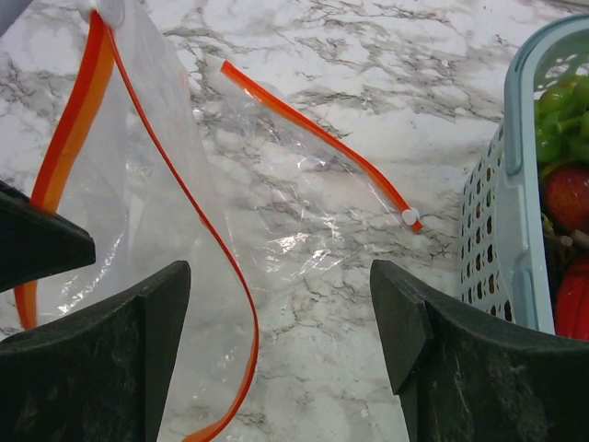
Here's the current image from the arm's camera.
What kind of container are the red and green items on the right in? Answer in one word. Basket
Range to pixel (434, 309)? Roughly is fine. In camera coordinates, pixel (434, 309) has a depth of 0.09 m.
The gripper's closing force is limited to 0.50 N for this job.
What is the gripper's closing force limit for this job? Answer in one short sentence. The closing force limit is 0.50 N.
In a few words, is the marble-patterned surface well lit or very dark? Well lit
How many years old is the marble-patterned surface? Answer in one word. Unknown
